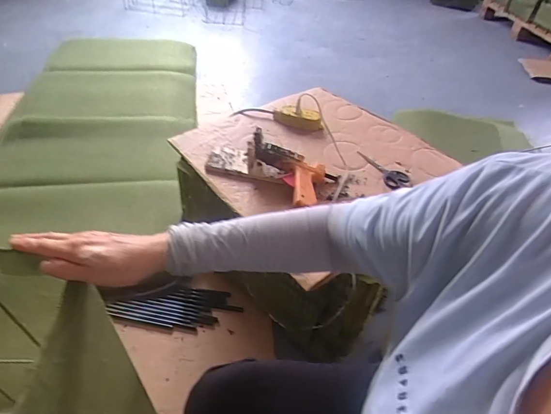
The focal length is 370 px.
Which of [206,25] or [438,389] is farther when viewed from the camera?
[206,25]

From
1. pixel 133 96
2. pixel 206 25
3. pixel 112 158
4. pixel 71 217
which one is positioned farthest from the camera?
pixel 206 25

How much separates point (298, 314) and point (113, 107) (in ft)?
4.04

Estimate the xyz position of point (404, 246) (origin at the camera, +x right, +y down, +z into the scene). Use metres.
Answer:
(0.119, 0.037, 0.341)

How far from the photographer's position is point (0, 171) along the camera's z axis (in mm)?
1177

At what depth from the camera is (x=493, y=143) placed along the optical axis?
165.2 cm

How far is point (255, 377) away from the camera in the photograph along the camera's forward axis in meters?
0.46

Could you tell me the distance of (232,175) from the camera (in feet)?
2.86

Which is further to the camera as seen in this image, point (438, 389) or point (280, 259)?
point (280, 259)

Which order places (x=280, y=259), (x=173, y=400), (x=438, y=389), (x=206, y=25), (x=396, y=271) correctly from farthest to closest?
1. (x=206, y=25)
2. (x=173, y=400)
3. (x=280, y=259)
4. (x=396, y=271)
5. (x=438, y=389)

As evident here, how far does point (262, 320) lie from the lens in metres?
0.99

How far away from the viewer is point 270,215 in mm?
448

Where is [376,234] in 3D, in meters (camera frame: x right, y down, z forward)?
(0.100, 0.027, 0.363)

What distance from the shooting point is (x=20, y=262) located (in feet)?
1.34

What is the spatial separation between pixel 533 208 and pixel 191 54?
2.06 metres

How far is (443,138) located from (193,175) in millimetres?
1216

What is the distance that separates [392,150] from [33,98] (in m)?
1.51

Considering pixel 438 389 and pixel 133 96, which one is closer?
pixel 438 389

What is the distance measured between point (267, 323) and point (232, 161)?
44.3 cm

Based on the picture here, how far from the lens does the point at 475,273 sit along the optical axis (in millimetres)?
269

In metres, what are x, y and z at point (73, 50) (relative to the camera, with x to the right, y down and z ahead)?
(-0.969, -0.751, 1.775)

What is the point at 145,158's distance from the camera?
1.29m

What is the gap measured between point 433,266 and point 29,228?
110.8cm
